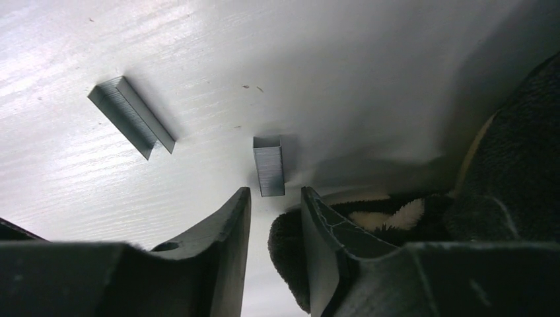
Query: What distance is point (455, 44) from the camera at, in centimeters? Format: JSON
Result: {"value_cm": 10.2}
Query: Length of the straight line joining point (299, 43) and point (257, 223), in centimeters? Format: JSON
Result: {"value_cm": 12.1}
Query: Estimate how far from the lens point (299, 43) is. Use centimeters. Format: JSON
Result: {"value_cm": 10.0}
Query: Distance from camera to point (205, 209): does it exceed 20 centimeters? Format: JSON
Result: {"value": false}
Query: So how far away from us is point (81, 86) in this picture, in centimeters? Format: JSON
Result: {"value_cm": 10.8}
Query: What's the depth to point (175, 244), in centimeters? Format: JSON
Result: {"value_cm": 7.5}
